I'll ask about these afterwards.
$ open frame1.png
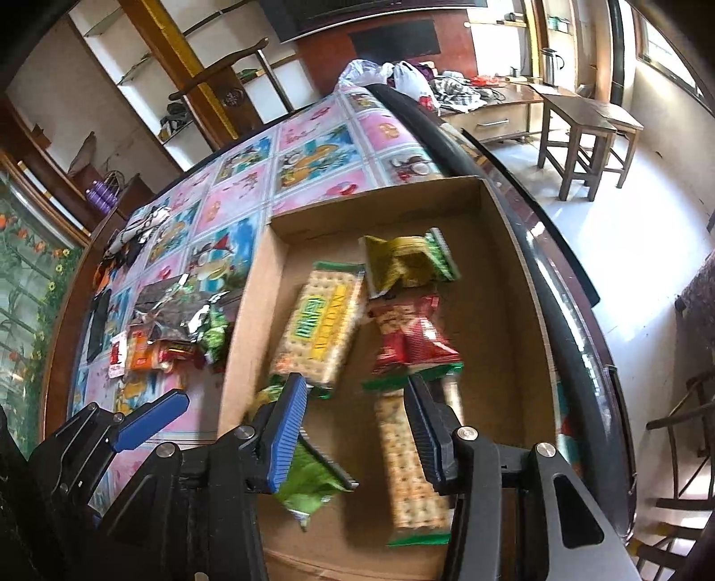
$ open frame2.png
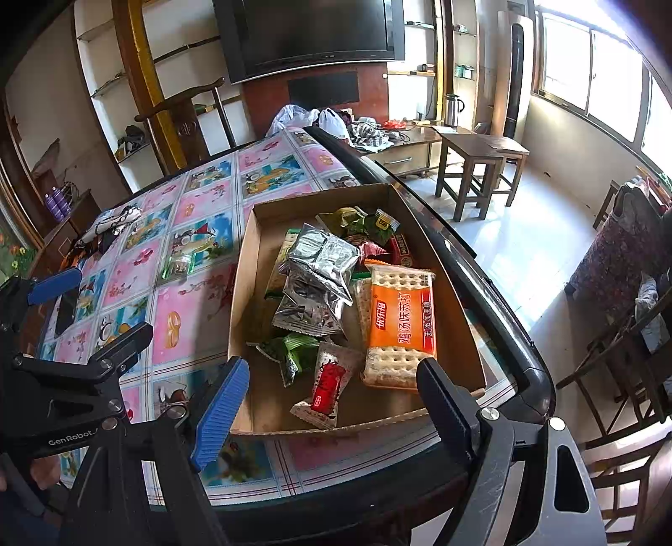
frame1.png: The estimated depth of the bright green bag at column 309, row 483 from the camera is 5.6 in.
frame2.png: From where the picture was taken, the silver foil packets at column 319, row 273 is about 8.4 in away.
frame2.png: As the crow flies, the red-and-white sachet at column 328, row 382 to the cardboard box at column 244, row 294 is 5.4 in.
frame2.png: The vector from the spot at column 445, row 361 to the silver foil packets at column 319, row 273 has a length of 5.6 in.
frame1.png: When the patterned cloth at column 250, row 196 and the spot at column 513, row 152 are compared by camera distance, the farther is the spot at column 513, row 152.
